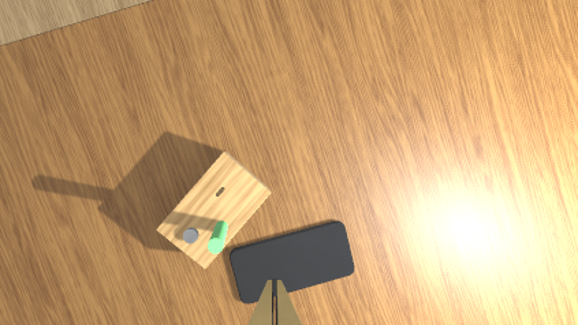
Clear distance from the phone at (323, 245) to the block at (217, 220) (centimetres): 1.6
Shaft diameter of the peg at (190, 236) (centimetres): 1.5
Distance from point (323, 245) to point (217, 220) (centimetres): 13.5
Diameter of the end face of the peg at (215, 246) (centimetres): 1.3
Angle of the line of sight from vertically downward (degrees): 8
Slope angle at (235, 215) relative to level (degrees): 0
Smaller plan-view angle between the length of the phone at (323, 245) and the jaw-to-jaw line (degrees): 14
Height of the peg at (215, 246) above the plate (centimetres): 6.7
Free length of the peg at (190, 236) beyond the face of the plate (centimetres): 0.7
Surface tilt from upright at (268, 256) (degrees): 90
